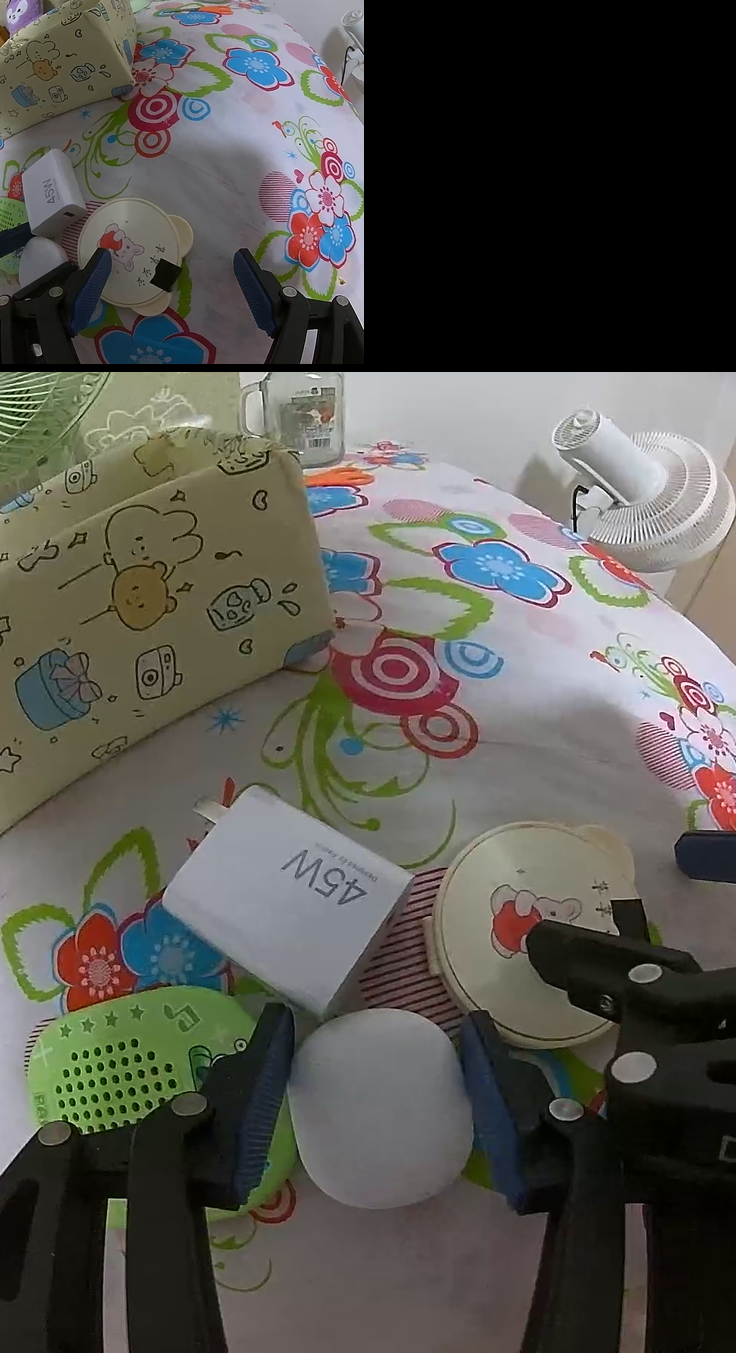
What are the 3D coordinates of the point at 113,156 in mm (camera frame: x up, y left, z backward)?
(22, 56, -156)

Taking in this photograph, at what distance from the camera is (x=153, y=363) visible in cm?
9.3

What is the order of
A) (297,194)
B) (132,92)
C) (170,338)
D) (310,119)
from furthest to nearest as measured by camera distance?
(132,92) → (310,119) → (297,194) → (170,338)

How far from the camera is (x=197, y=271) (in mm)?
118

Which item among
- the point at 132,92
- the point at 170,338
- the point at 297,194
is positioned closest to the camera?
the point at 170,338

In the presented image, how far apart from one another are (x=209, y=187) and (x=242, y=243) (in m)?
0.045

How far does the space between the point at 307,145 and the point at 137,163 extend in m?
0.142

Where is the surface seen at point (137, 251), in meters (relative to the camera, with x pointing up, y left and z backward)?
(-0.043, 0.028, -0.117)

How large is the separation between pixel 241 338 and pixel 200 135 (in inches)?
6.02

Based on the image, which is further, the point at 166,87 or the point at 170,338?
the point at 166,87

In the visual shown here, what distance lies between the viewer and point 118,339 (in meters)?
0.101

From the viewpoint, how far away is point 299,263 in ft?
0.367

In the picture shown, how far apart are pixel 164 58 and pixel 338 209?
0.233 m

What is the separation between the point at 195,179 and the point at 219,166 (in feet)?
0.068

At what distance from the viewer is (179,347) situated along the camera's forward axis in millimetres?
98

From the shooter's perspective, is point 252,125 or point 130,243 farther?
point 252,125

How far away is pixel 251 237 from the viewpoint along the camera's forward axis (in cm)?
12.3

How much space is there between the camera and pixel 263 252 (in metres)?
0.118

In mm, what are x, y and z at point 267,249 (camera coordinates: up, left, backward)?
(-44, -57, -118)

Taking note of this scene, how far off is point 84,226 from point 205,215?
8.6 centimetres

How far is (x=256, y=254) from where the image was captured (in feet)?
0.388

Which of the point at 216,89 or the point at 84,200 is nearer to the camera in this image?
the point at 84,200

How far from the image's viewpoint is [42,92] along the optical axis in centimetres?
14.3
